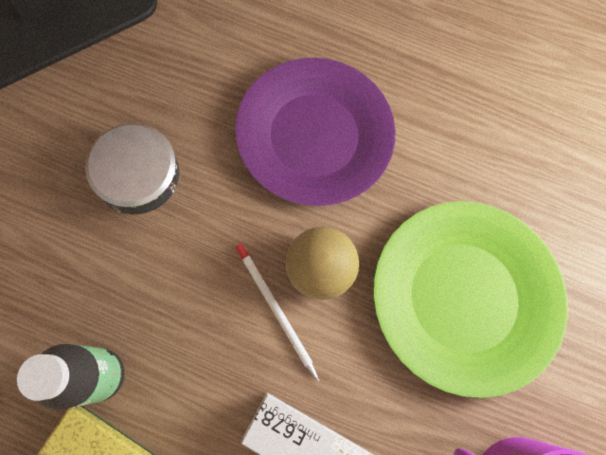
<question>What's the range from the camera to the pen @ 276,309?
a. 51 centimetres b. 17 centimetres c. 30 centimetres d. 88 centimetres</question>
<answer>a</answer>
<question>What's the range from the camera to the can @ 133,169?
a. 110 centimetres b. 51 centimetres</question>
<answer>b</answer>
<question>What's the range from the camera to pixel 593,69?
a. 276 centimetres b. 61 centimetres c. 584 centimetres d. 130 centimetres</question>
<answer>b</answer>
